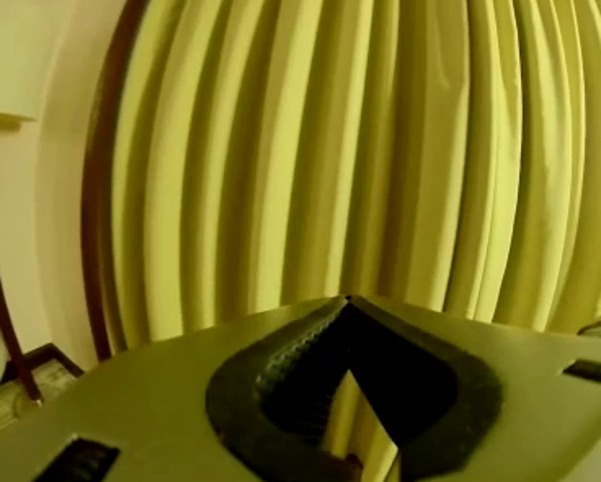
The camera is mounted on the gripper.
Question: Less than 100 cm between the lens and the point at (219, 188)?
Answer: yes

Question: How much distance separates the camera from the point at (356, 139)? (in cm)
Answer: 56.2 cm

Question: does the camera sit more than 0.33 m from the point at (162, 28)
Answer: yes

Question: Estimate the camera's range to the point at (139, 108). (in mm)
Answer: 681 mm

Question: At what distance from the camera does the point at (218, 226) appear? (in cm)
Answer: 71.9 cm

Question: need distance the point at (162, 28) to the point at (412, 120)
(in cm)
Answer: 89.5 cm

